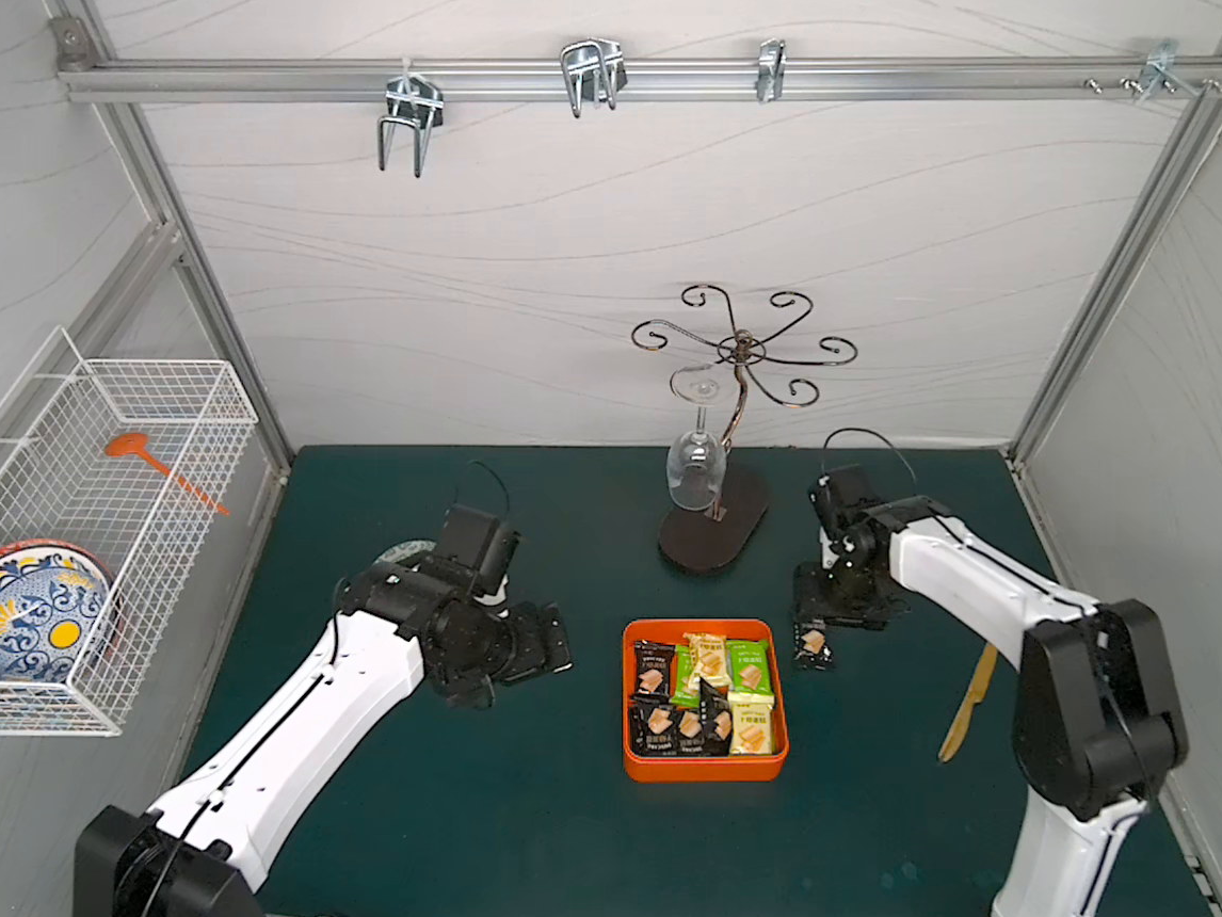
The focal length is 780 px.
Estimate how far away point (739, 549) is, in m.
1.098
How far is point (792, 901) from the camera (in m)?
0.819
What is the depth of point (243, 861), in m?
0.420
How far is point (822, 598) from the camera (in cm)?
87.5
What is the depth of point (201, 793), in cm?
43.8
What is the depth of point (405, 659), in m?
0.534
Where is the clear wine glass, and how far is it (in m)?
(694, 472), 0.941 m
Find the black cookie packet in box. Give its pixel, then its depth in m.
(654, 724), 0.906 m
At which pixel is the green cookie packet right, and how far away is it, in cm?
(748, 661), 96.7 cm
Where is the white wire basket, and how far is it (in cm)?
(68, 544), 61.3 cm
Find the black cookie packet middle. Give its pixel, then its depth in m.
(714, 701), 0.921 m
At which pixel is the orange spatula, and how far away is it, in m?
(132, 445), 0.792 m
